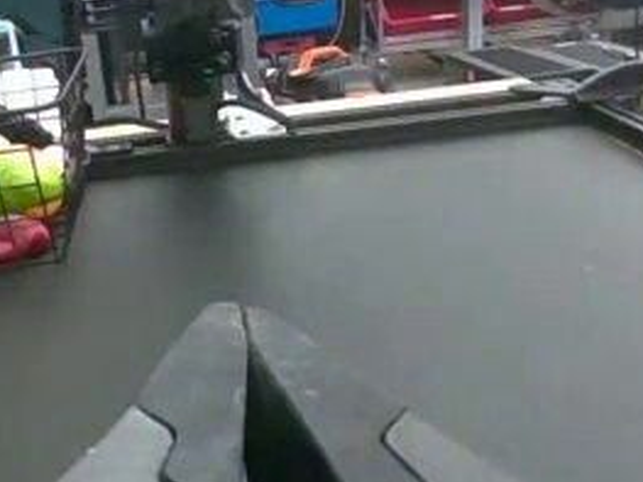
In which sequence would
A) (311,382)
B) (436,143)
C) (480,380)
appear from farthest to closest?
(436,143), (480,380), (311,382)

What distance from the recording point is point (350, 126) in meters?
0.786

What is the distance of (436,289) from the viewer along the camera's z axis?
0.506 m

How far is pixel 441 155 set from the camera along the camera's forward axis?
74.4cm

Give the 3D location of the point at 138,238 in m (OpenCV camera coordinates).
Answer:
(-0.142, -0.002, 0.601)

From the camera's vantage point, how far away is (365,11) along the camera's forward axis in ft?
13.081

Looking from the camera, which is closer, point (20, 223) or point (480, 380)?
point (480, 380)

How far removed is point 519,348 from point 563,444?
7.8cm

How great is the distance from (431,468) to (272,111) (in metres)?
0.732

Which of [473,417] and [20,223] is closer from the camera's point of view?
[473,417]

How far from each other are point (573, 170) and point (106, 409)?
448 mm

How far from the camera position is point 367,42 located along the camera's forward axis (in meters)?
4.035

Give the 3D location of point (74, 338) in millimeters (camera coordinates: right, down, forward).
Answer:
(-150, 60, 467)

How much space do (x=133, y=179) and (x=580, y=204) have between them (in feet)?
1.250

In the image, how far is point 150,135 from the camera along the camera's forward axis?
2.541ft

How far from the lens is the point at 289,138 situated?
763mm

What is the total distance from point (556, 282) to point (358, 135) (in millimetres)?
315

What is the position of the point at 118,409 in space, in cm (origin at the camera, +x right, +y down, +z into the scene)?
(-10.5, 8.7, 40.0)

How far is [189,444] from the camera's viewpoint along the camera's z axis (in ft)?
0.223

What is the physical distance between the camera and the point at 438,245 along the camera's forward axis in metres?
0.566

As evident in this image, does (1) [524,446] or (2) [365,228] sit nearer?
(1) [524,446]

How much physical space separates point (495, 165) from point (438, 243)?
0.553 ft

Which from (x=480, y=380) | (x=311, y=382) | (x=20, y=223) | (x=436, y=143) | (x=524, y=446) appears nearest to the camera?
(x=311, y=382)
